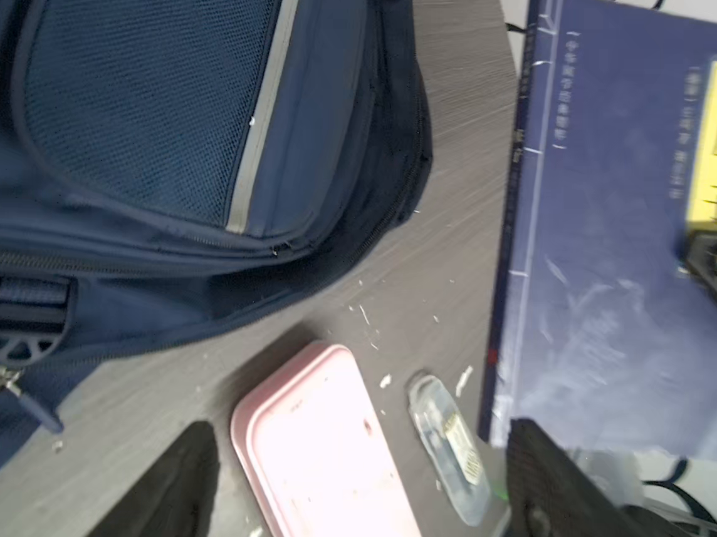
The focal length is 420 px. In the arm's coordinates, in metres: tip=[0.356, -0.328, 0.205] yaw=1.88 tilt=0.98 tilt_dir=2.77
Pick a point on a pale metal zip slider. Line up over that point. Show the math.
Pale metal zip slider: at (6, 376)
Where the gripper would land: (352, 449)
Offset right in the image ≈ -0.049 m
Offset up in the image ≈ 0.005 m
Image right, in the arm's axes = (cos(yaw), sin(yaw)) = (cos(1.88), sin(1.88)) = (-0.304, 0.953)
Image up, in the arm's axes = (-sin(yaw), cos(yaw)) = (-0.953, -0.304)
Move = offset right × image right + offset up × image up = -0.049 × (-0.304, 0.953) + 0.005 × (-0.953, -0.304) = (0.010, -0.048) m
New position = tip + move = (0.356, -0.328) + (0.010, -0.048) = (0.366, -0.376) m
Length of the move = √(0.010² + (-0.048)²) = 0.049 m
Lined up before the move (within 0.02 m)? 0.049 ≥ 0.02, so no
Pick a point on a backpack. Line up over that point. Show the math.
Backpack: at (86, 123)
Where the gripper would land: (352, 449)
Offset right in the image ≈ -0.040 m
Offset up in the image ≈ 0.101 m
Image right, in the arm's axes = (cos(yaw), sin(yaw)) = (cos(1.88), sin(1.88)) = (-0.304, 0.953)
Image up, in the arm's axes = (-sin(yaw), cos(yaw)) = (-0.953, -0.304)
Move = offset right × image right + offset up × image up = -0.040 × (-0.304, 0.953) + 0.101 × (-0.953, -0.304) = (-0.084, -0.069) m
New position = tip + move = (0.356, -0.328) + (-0.084, -0.069) = (0.272, -0.397) m
Length of the move = √((-0.084)² + (-0.069)²) = 0.109 m
Lined up before the move (within 0.02 m)? 0.109 ≥ 0.02, so no
